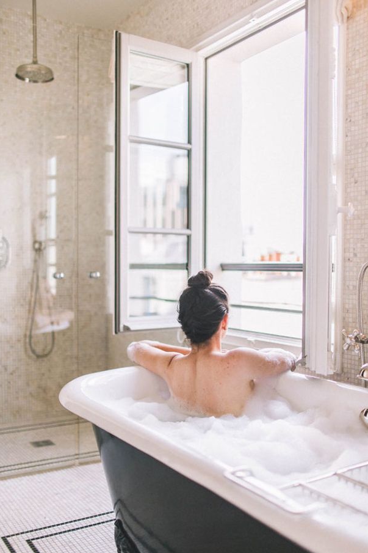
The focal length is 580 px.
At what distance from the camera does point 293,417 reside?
210 cm

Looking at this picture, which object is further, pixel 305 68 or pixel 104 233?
pixel 104 233

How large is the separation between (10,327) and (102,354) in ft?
2.51

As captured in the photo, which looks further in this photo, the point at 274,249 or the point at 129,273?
the point at 274,249

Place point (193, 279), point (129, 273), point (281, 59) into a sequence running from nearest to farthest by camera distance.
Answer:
point (193, 279), point (129, 273), point (281, 59)

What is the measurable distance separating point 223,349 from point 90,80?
1694 millimetres

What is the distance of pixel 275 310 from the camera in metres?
3.64

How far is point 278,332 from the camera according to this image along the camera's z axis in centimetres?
488

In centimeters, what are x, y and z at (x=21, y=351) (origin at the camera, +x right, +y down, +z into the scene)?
(-108, 49, 382)

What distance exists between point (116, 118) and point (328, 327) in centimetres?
171

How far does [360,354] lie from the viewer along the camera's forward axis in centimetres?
207

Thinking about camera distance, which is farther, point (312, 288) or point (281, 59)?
point (281, 59)

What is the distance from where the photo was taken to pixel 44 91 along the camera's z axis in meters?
3.89

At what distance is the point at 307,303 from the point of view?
7.39ft

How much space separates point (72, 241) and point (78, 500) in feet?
5.71

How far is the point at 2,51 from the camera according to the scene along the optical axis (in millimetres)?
3797

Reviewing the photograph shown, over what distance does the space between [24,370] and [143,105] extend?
1865mm

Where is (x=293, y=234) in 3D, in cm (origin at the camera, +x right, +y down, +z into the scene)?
(126, -49, 670)

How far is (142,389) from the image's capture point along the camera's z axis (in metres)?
2.41

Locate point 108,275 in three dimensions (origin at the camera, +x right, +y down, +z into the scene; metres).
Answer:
(-0.44, -0.01, 3.37)

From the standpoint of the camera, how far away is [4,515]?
2.50 metres

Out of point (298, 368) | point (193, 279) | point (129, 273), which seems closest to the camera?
point (193, 279)

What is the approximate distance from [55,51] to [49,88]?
0.29 meters
